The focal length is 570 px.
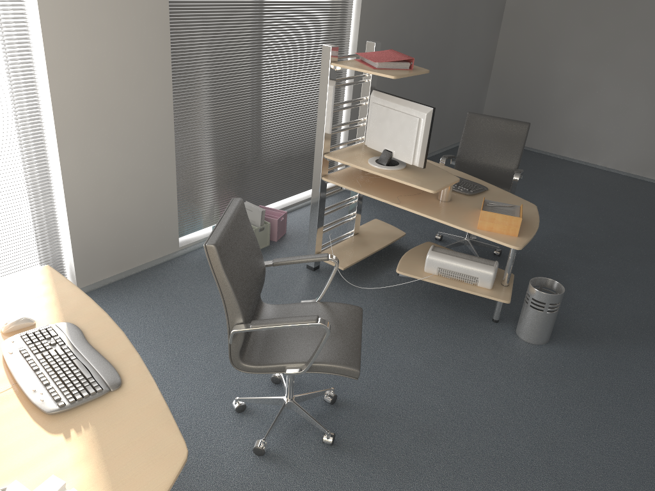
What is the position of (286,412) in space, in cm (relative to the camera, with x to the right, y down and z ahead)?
(-21, 84, 284)

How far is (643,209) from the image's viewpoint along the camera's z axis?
5.83m

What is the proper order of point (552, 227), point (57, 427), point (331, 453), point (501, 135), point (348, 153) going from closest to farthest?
point (57, 427), point (331, 453), point (348, 153), point (501, 135), point (552, 227)

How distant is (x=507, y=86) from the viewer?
740cm

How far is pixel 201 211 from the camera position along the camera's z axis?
4332mm

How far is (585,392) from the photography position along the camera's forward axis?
3166 millimetres

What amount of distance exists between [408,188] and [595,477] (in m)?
1.95

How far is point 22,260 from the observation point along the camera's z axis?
10.9ft

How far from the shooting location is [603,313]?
393cm

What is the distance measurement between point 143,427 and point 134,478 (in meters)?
0.19

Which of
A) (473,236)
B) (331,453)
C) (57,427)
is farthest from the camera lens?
(473,236)

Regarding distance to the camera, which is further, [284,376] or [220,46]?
[220,46]

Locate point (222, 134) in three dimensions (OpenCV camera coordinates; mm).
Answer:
(-784, -827, 4228)

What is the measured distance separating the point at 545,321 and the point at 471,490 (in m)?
1.33

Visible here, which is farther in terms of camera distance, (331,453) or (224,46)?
(224,46)

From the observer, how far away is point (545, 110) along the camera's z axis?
23.6 ft

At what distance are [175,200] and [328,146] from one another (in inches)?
45.5

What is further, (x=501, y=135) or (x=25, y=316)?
(x=501, y=135)

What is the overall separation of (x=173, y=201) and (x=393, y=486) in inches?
96.5

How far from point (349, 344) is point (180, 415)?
0.95m

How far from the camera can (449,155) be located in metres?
4.34

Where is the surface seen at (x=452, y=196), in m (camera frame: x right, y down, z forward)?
(0.81, -0.32, 3.67)

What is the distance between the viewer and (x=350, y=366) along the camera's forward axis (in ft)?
7.73
